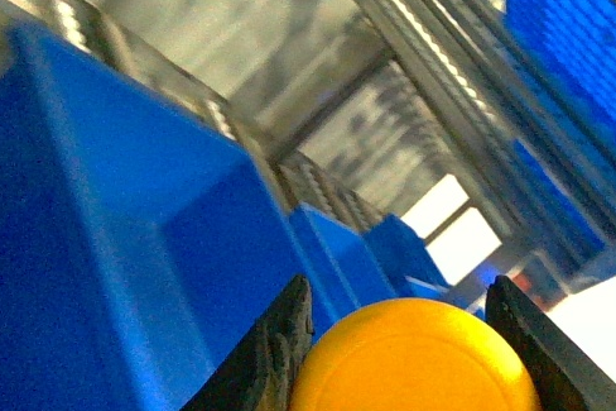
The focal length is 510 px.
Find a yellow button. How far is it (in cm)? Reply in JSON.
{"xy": [417, 392], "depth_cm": 7.3}
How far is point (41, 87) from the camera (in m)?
0.342
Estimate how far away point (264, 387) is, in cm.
6.8
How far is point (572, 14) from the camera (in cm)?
50.0
